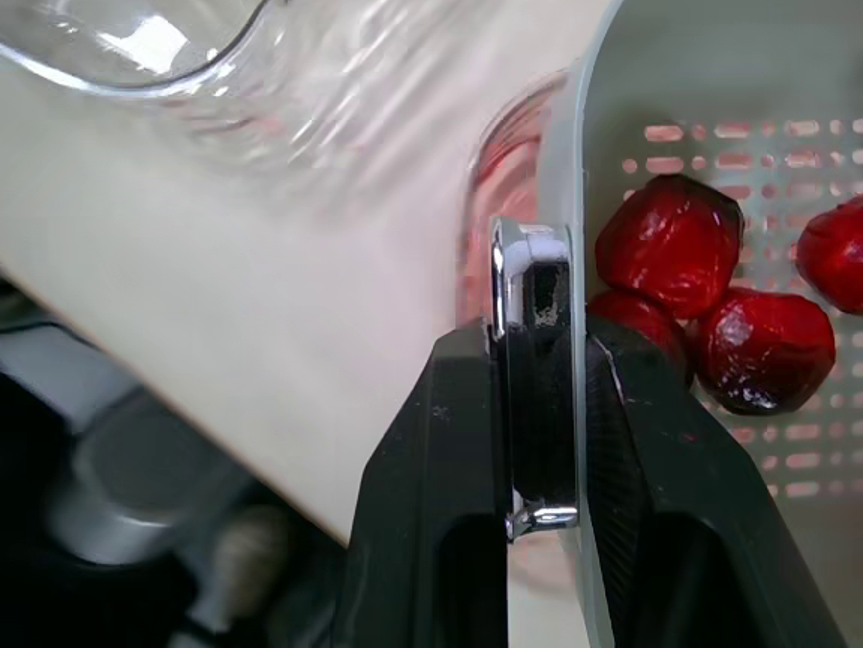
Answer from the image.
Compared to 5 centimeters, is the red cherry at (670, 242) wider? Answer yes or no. No.
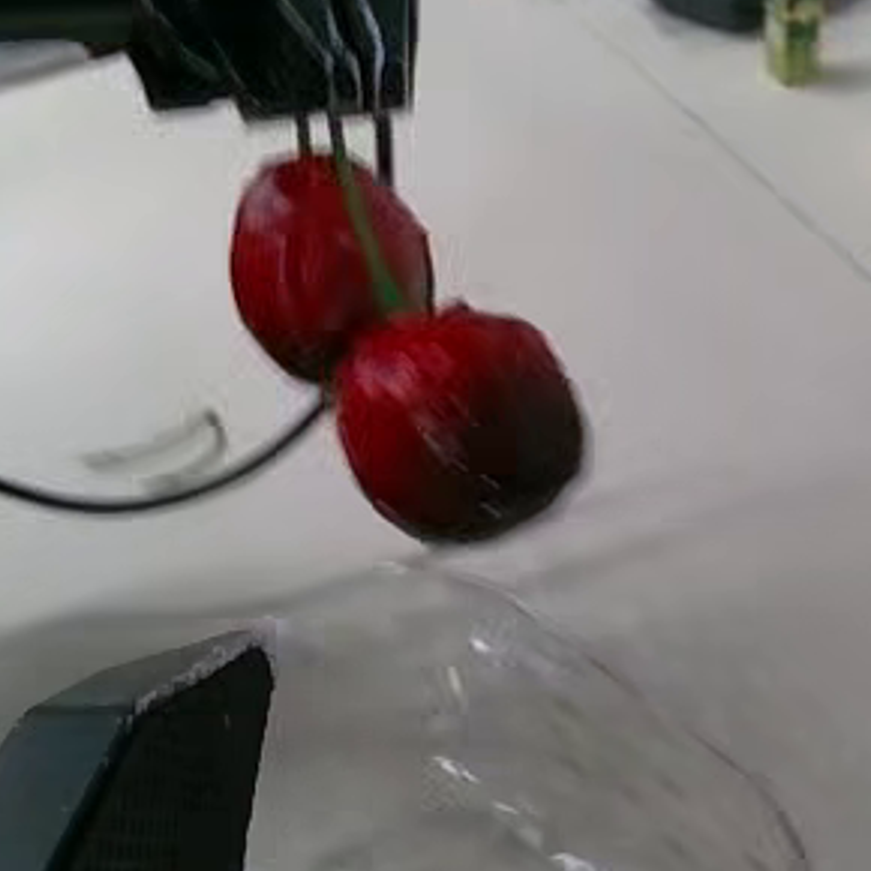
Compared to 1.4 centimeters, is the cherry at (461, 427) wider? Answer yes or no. Yes.
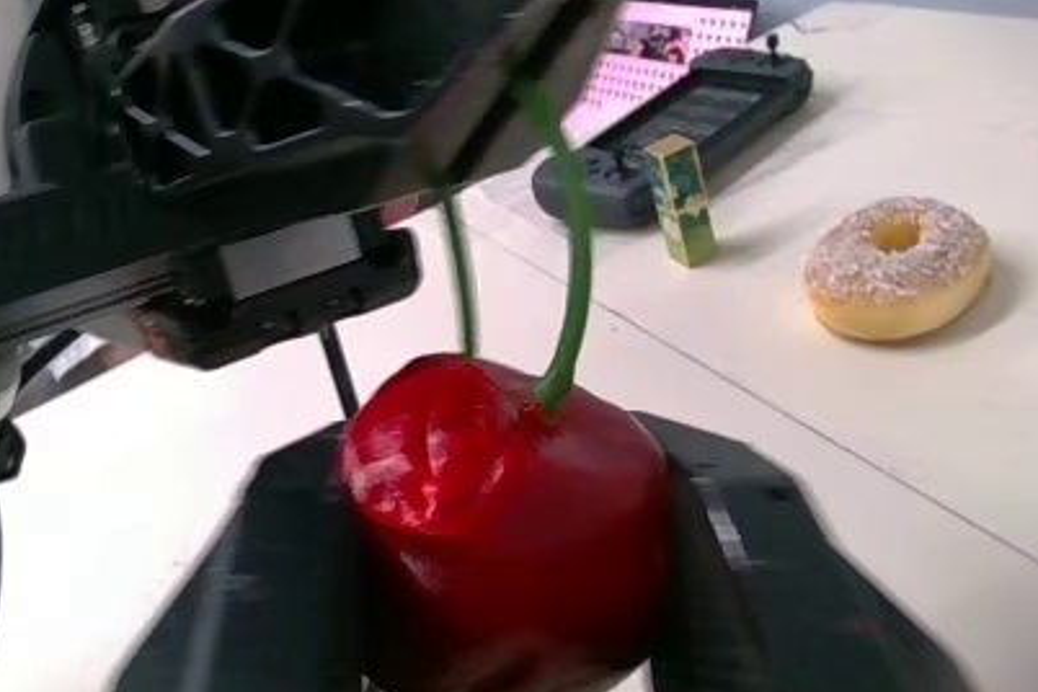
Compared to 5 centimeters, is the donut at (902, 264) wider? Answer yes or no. Yes.
